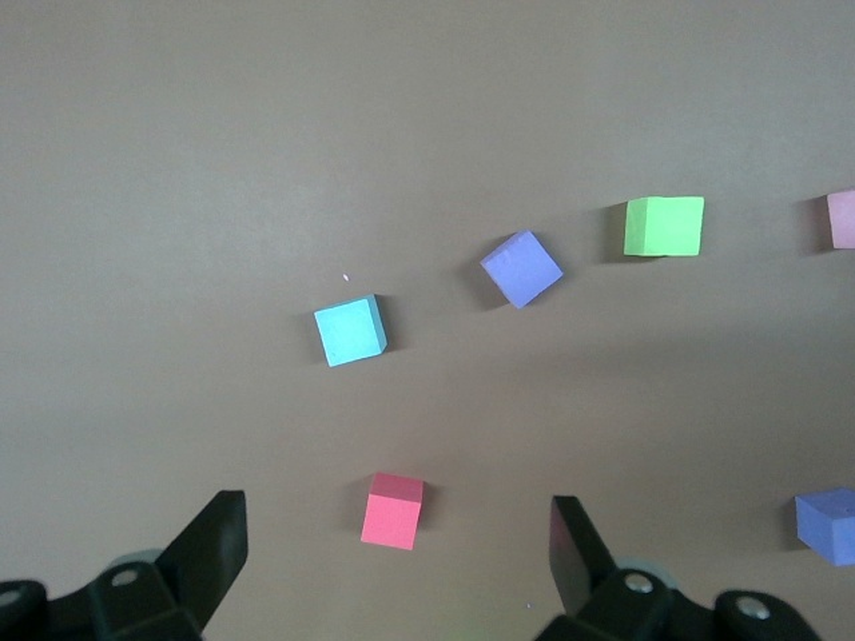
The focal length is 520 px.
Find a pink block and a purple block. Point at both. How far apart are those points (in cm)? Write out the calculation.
Pink block: pixel (393, 510), depth ≈ 59.3 cm
Purple block: pixel (517, 266), depth ≈ 54.3 cm
Gap in the image plane ≈ 30.5 cm
Depth gap = 59.3 − 54.3 = 5.0 cm
Straight-line distance = √(gap in the image plane² + depth gap²) = √(30.5² + 5.0²) = 30.9 cm
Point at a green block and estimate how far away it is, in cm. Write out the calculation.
Position in the image: (663, 226)
Opposite edges: (663, 196), (663, 255)
Size in the image = 255 − 196 = 59 px
Actual size ≈ 6.0 cm
Depth = focal length × actual size ÷ size in the image = 520 × 6.0 ÷ 59 = 52.9 cm
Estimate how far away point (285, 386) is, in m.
0.626
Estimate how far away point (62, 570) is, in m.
0.665
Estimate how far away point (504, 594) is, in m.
0.666
